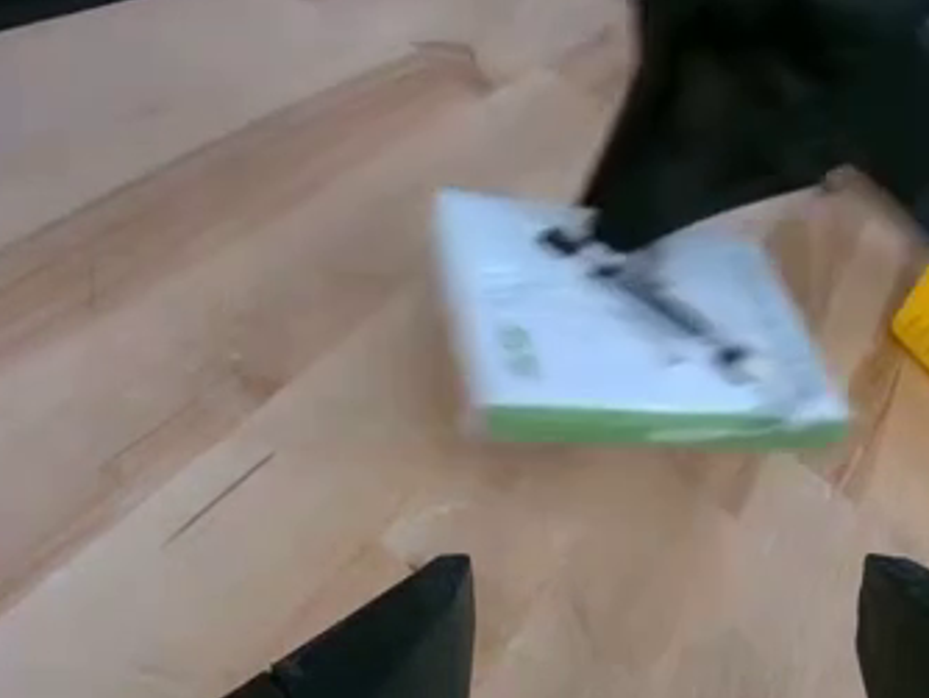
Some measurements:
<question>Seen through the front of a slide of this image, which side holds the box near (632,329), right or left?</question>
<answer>right</answer>
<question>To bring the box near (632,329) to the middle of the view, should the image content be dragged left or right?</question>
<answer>left</answer>
